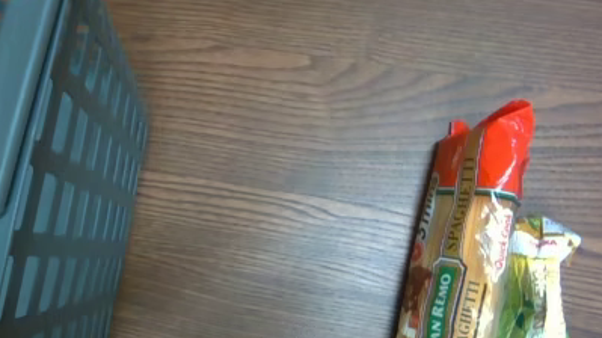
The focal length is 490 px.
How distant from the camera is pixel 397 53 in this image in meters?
0.444

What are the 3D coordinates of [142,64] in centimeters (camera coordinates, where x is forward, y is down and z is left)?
(43.3, -9.4, 14.3)

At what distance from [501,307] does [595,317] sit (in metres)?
0.106

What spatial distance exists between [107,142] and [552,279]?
12.35 inches

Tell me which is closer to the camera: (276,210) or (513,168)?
(513,168)

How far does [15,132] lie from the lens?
0.152 meters

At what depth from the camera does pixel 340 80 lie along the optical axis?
0.438 m

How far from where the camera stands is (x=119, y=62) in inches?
11.39

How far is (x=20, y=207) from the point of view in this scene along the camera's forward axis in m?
0.160

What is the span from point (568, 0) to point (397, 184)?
0.716ft

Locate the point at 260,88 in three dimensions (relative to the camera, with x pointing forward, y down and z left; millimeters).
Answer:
(433, -70, 37)

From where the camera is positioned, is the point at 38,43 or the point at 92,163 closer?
the point at 38,43

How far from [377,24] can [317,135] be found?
4.42 inches

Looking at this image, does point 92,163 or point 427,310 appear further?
point 427,310

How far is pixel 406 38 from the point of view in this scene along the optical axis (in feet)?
1.469

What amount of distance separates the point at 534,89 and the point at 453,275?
185 millimetres

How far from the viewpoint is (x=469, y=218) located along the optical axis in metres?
0.360

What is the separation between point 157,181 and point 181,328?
0.413ft

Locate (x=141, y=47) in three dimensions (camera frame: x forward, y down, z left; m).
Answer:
(0.436, -0.110, 0.145)

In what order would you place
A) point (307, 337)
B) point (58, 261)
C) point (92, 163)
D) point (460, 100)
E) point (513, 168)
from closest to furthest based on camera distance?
point (58, 261)
point (92, 163)
point (513, 168)
point (307, 337)
point (460, 100)

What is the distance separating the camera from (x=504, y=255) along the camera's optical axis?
35.1 cm

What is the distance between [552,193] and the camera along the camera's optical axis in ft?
1.393

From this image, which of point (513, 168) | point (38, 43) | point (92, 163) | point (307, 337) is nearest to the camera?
point (38, 43)
